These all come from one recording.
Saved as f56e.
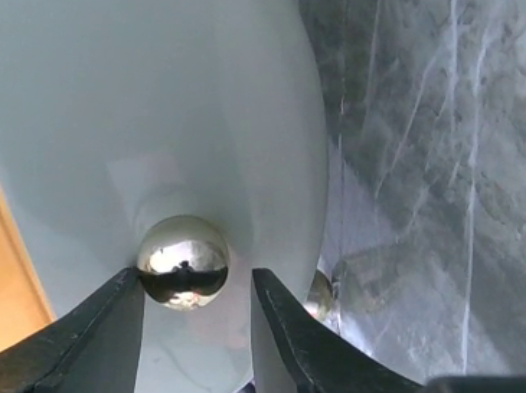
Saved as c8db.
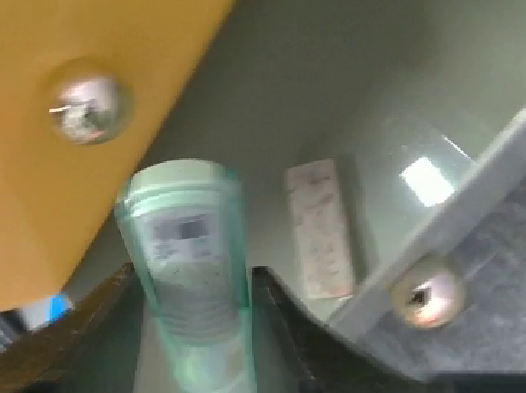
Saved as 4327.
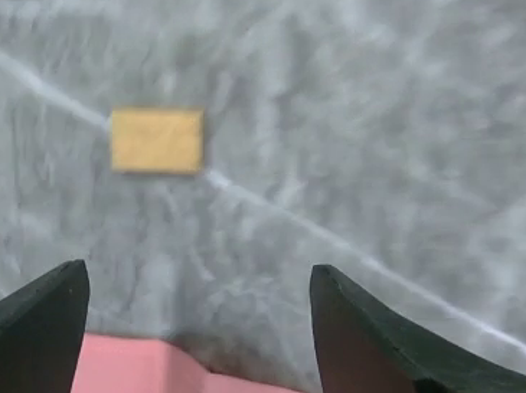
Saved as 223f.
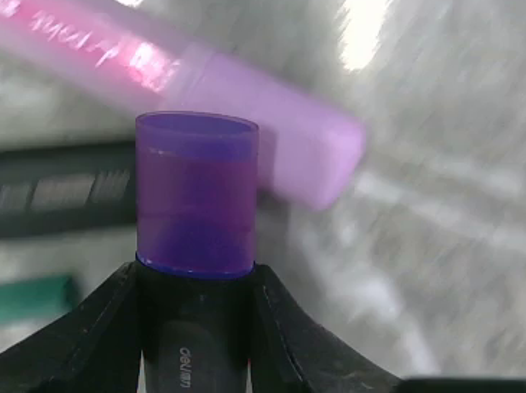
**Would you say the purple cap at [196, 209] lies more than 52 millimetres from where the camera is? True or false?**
True

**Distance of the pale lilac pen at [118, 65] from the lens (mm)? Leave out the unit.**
126

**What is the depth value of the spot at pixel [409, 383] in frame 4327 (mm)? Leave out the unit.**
75

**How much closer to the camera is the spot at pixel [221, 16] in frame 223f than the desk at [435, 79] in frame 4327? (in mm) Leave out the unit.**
73

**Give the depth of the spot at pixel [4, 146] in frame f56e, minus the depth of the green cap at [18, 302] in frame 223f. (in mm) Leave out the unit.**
-24

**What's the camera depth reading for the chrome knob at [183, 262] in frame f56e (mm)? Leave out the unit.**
139

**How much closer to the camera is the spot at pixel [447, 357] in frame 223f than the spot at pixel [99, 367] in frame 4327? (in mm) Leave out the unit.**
81

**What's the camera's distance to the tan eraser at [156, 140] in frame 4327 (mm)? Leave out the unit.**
206

